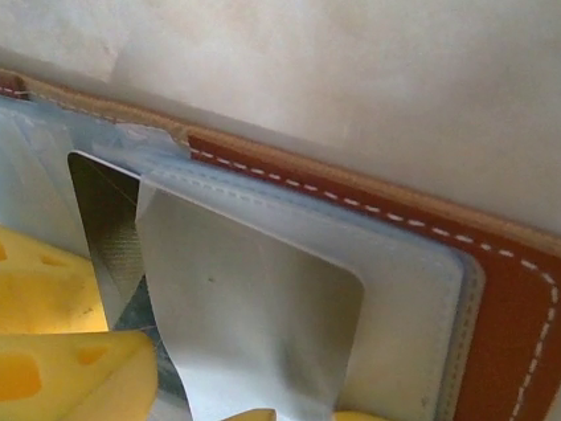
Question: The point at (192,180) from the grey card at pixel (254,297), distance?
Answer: ~2.1 centimeters

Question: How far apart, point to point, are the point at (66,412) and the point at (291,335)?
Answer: Roughly 3.5 centimeters.

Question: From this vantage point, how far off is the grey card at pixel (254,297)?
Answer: It's 8.2 centimeters away.

